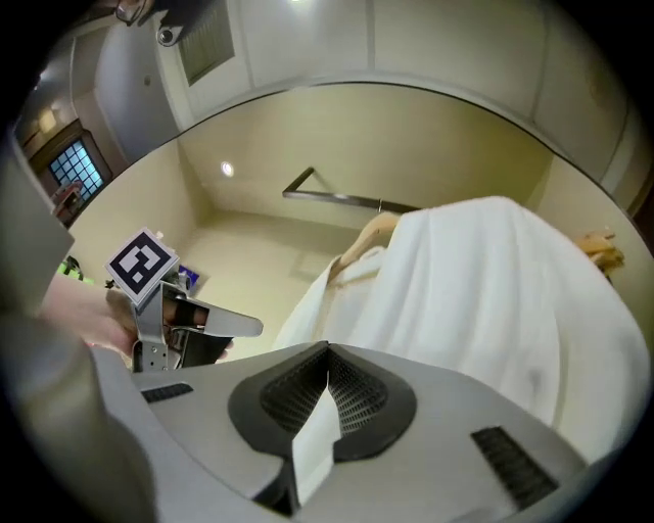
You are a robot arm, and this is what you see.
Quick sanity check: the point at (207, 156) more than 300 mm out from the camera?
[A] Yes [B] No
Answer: [A] Yes
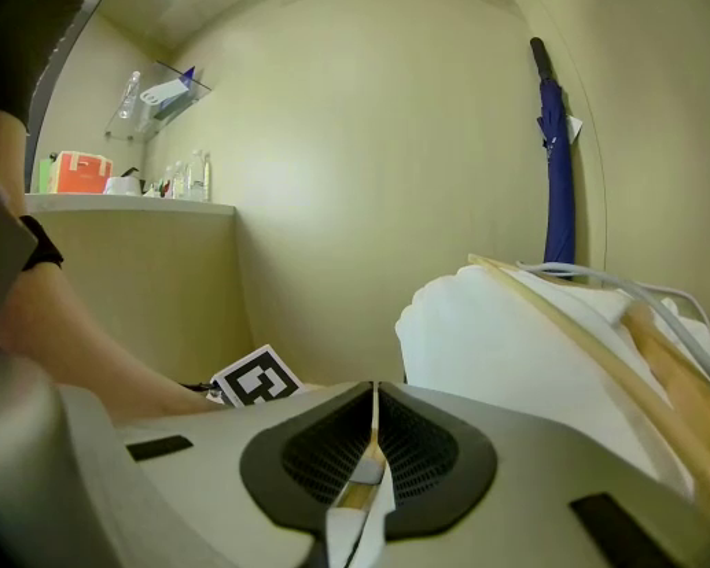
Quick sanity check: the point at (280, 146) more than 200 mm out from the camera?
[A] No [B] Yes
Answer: [B] Yes
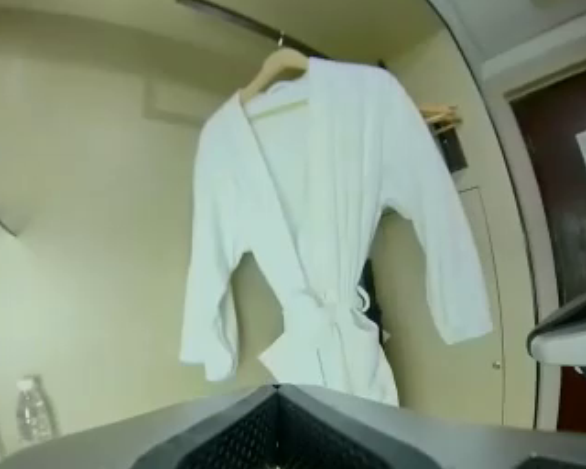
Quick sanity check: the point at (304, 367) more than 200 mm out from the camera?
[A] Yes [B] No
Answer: [A] Yes
